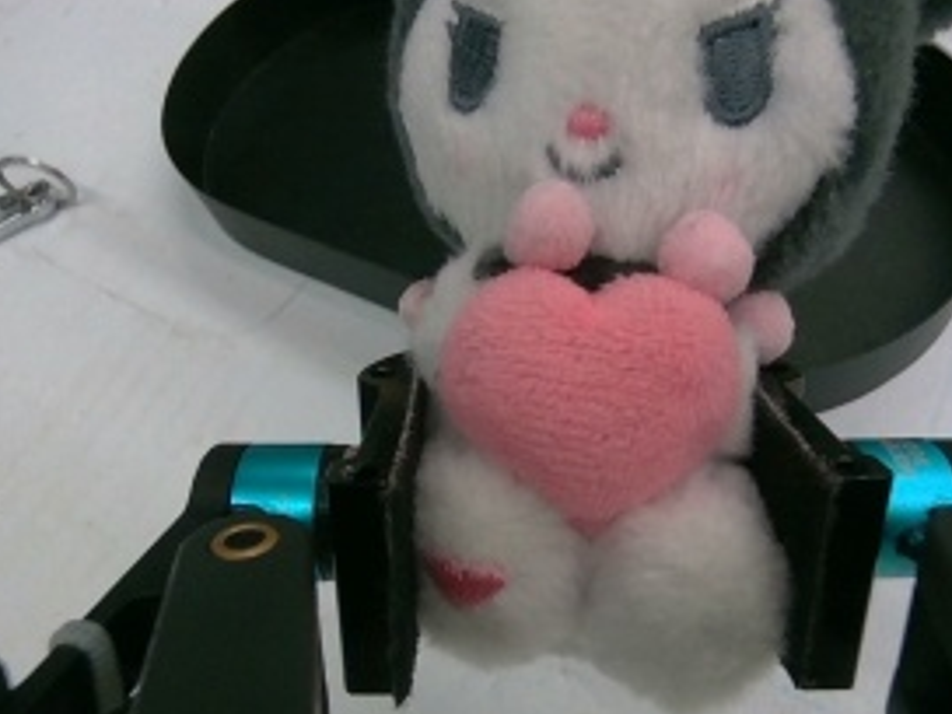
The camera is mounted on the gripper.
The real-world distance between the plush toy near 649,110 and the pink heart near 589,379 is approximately 0.027 m.
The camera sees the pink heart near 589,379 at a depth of 0.075 m.
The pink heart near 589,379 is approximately 0.030 m in width.
